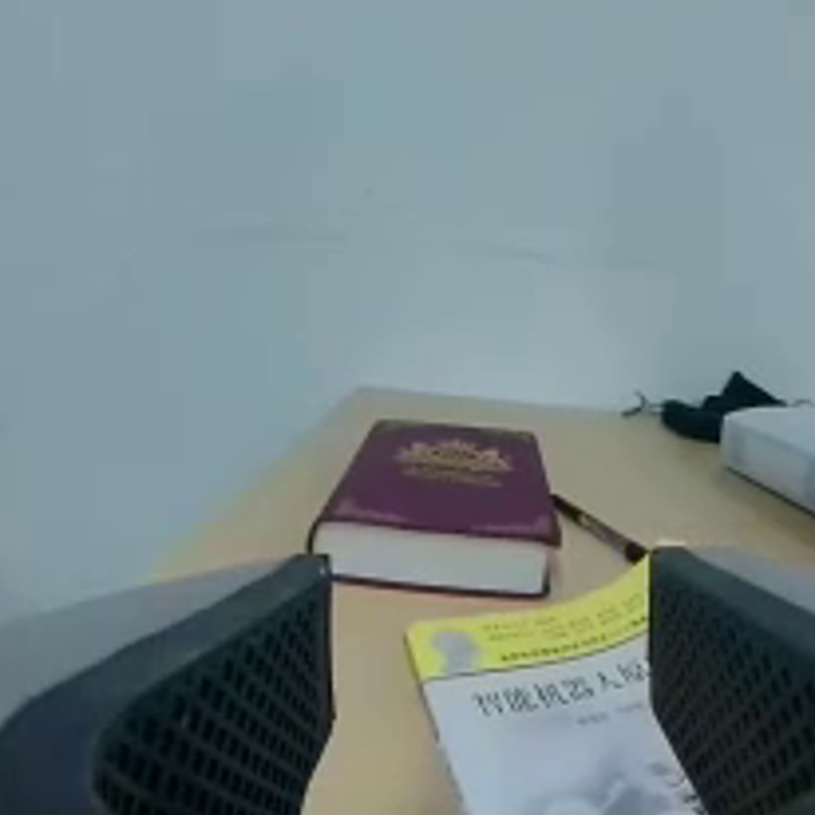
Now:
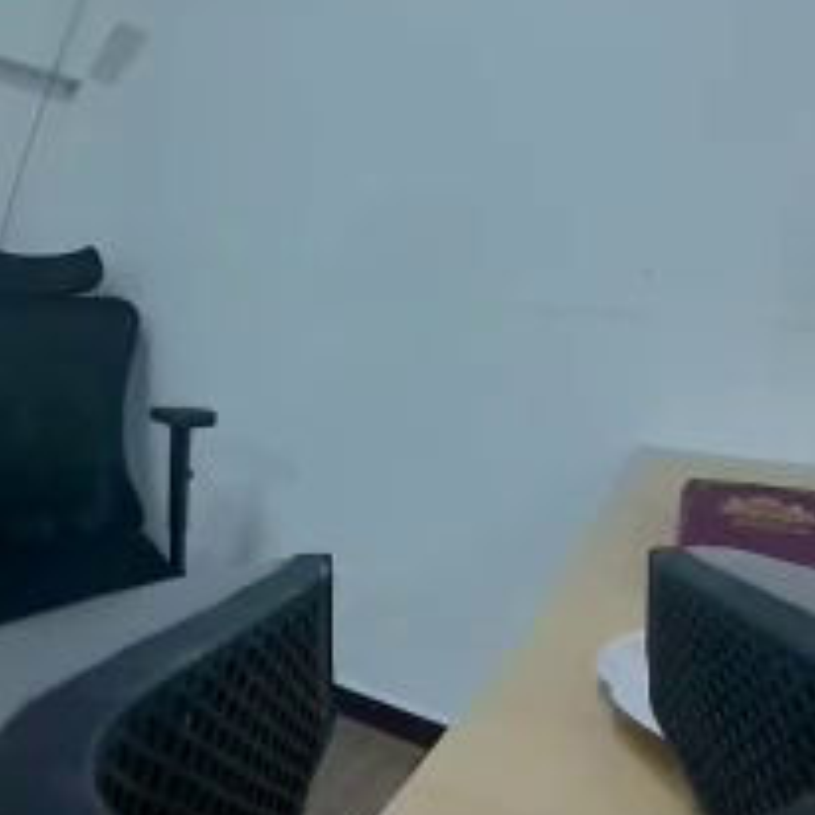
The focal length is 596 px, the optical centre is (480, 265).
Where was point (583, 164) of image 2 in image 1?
[306, 70]
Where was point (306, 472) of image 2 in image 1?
[12, 428]
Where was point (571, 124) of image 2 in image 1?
[296, 26]
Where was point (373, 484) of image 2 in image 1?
[82, 439]
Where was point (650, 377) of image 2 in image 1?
[373, 311]
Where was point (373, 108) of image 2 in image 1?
[85, 5]
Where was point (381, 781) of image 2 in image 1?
hidden
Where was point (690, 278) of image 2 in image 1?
[417, 201]
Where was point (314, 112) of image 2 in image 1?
[22, 10]
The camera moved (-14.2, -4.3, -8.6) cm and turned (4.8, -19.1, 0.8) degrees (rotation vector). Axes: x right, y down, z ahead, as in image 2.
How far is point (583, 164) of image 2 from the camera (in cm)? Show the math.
In image 1: (306, 70)
Lens distortion: too large to triangulate
Depth ~ 100.1 cm
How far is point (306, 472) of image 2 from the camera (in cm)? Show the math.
In image 1: (12, 428)
Lens distortion: too large to triangulate
Depth ~ 120.2 cm
